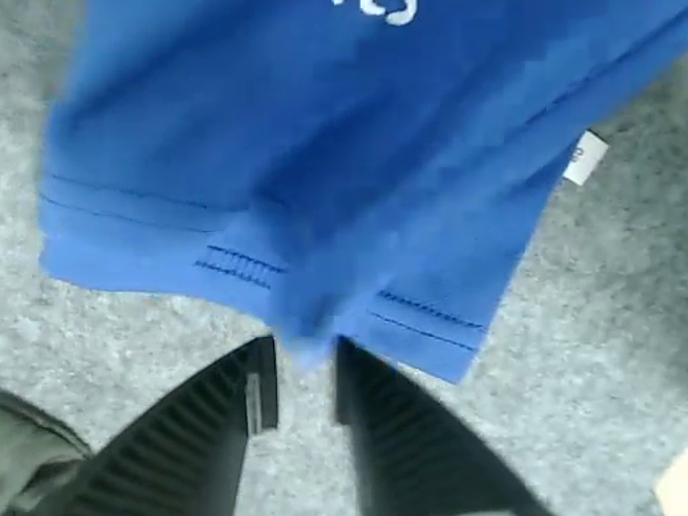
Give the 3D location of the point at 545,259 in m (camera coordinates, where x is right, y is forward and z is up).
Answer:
(0.064, 0.195, 0.000)

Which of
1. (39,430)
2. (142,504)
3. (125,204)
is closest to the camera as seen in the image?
(142,504)

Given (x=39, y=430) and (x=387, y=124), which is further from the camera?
(x=39, y=430)

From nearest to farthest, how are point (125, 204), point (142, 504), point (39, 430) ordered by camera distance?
1. point (142, 504)
2. point (125, 204)
3. point (39, 430)

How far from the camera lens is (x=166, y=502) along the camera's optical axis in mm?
85

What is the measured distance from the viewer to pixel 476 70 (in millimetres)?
164

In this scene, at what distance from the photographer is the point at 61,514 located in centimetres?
7.8

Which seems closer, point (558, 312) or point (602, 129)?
point (602, 129)

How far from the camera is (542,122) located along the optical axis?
17.0cm

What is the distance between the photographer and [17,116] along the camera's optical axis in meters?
0.159

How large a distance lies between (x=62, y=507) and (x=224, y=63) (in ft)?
0.380

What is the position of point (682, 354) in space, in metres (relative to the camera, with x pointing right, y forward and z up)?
(0.116, 0.214, -0.033)

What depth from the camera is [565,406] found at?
0.219 m

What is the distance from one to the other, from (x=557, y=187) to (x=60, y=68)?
146mm

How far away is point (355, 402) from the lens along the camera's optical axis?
0.359ft

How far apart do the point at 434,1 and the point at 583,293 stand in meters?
0.105

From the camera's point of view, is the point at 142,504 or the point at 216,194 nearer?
the point at 142,504

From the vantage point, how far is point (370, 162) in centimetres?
16.9

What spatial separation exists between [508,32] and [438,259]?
6.5cm

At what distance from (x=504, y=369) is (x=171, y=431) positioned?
5.51 inches

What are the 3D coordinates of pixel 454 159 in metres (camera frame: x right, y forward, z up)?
(0.031, 0.169, 0.027)

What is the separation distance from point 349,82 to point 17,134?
0.304 ft

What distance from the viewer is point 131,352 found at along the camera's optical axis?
192 millimetres
